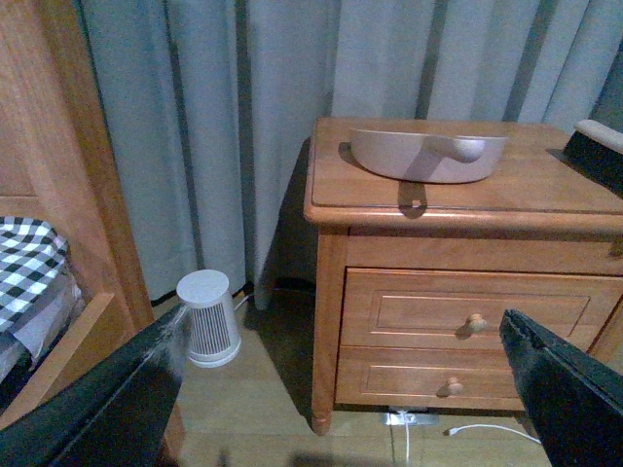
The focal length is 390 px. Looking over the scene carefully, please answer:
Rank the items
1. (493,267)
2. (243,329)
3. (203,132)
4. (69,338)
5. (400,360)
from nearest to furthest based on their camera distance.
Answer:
(69,338) → (493,267) → (400,360) → (203,132) → (243,329)

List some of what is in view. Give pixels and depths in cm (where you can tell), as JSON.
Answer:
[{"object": "small white appliance", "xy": [207, 317], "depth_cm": 79.2}, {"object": "bed", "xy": [29, 263], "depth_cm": 34.2}, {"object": "cable", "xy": [457, 430]}]

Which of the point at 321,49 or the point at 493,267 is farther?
the point at 321,49

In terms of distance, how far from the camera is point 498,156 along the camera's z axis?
1.650 ft

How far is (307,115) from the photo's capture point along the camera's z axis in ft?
2.656

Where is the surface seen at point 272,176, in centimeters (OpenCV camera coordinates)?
(-7.7, -12.4, 78.6)

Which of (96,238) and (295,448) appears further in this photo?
(295,448)

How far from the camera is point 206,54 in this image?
691 millimetres

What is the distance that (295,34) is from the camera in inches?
27.53

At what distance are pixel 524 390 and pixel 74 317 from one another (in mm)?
456

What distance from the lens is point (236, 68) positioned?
2.452 ft

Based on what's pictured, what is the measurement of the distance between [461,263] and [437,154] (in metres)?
0.143

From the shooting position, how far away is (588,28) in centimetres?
67.5

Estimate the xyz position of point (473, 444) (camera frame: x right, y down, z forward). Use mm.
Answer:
(295, 373, 695)

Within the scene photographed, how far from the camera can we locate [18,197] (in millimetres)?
380

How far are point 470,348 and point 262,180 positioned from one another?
48.8 centimetres

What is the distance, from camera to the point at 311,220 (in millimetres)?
463

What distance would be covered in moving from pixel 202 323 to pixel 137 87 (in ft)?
1.572
